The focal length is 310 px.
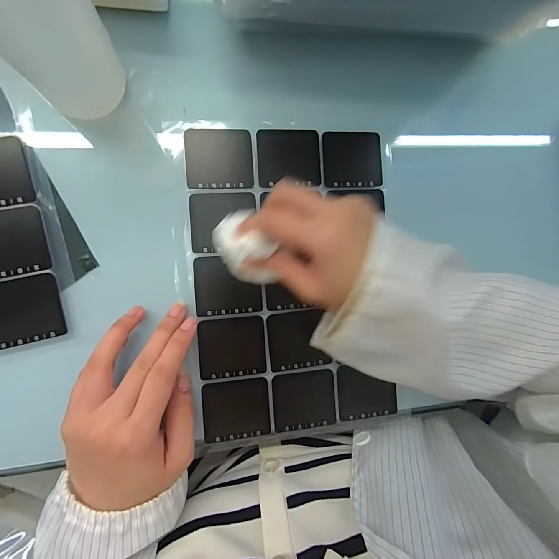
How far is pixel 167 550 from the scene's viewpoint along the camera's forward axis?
0.242 metres

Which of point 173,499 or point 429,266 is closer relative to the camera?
point 429,266

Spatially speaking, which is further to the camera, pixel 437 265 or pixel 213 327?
pixel 213 327

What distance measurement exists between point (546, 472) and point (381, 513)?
11.6 centimetres

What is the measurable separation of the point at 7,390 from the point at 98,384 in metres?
0.099

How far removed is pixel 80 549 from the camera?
21.5cm

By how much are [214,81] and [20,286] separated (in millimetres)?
242

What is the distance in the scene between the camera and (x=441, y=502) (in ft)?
0.773

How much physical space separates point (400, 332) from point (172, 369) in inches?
6.37

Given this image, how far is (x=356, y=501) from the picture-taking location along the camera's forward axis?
23.5cm

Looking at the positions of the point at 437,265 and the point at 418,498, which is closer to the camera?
the point at 437,265

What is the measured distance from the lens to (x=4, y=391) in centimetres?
24.8

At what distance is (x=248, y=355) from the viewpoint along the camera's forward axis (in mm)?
269

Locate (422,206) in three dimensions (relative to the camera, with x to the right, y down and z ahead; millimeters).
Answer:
(208, -107, 451)

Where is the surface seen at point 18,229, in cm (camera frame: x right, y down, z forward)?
(-19.9, -3.9, 23.5)

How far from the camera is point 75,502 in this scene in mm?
222

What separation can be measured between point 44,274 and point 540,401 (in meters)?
0.394

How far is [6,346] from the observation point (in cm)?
23.6

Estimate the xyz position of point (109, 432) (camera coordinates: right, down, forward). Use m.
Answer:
(-0.109, 0.098, 0.204)

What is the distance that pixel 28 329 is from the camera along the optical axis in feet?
0.776

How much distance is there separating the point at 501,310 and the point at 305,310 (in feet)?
0.467
